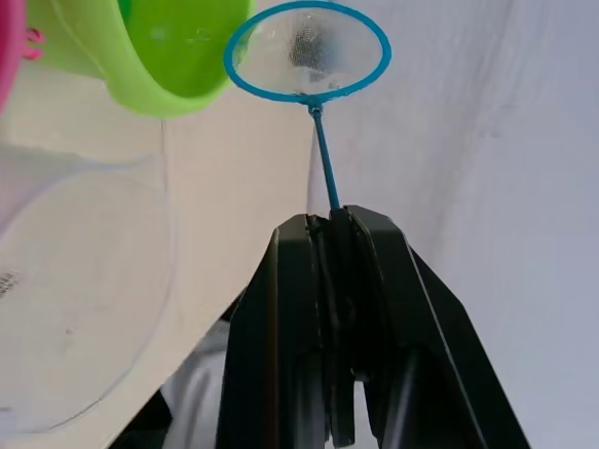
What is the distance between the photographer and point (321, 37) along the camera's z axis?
0.193 meters

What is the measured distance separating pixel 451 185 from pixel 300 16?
1.613ft

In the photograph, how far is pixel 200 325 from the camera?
0.469m

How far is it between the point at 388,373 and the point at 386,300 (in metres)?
0.011

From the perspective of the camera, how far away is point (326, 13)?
196mm

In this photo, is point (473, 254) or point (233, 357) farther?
point (473, 254)

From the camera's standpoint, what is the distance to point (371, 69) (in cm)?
18.6

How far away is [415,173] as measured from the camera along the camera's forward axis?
63.8 centimetres

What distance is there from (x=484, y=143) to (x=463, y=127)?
0.038 m

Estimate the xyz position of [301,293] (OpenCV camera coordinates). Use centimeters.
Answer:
(0.0, 1.1, 6.4)

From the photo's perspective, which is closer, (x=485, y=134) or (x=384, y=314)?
(x=384, y=314)

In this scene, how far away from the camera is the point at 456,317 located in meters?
0.063

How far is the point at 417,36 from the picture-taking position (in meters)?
0.562

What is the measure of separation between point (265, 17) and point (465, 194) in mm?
512

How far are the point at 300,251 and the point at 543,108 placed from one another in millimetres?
610

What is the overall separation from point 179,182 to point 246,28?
0.186 metres

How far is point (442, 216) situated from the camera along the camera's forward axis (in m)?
0.647

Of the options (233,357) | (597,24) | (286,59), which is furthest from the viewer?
(597,24)

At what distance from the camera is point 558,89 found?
0.538 m

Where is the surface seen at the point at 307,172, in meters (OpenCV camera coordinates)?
(0.014, -0.091, 0.695)

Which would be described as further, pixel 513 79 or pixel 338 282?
pixel 513 79

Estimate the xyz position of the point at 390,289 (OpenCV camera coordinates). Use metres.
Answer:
(0.014, 0.010, 0.064)

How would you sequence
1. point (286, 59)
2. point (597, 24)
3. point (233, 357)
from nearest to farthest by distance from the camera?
point (233, 357), point (286, 59), point (597, 24)
